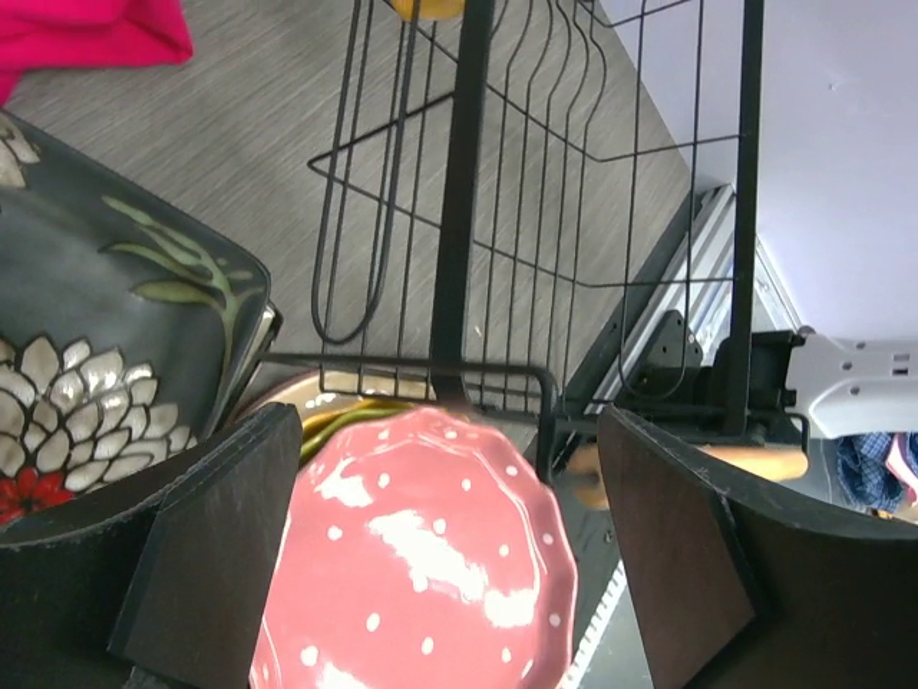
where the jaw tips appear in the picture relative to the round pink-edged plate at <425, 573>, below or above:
above
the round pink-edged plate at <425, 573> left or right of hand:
left
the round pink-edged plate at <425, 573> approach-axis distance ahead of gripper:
21 millimeters
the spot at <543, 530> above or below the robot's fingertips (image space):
below
